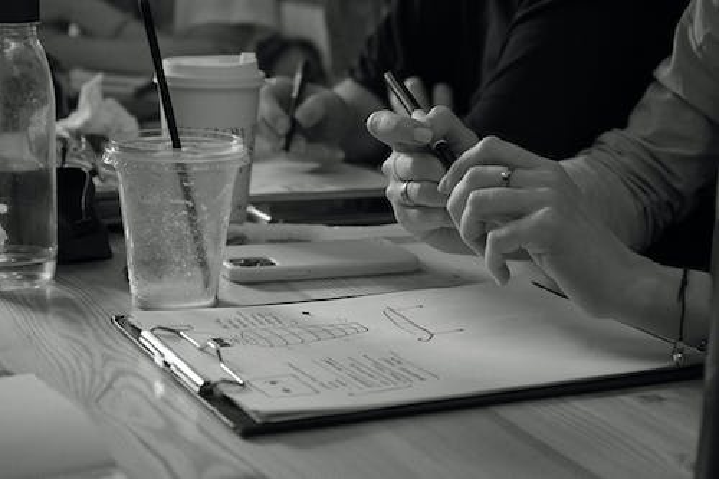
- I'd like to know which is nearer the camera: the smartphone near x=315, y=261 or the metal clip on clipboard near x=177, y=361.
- The metal clip on clipboard sits closer.
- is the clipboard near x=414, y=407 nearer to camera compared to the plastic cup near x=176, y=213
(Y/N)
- Y
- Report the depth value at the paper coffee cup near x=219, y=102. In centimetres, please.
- Somewhere near 137.6 centimetres.
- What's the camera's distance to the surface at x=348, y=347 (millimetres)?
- I'd say 1060 millimetres.
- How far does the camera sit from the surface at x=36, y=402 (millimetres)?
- 944 millimetres.
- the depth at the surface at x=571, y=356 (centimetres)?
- Depth: 105.8 centimetres.
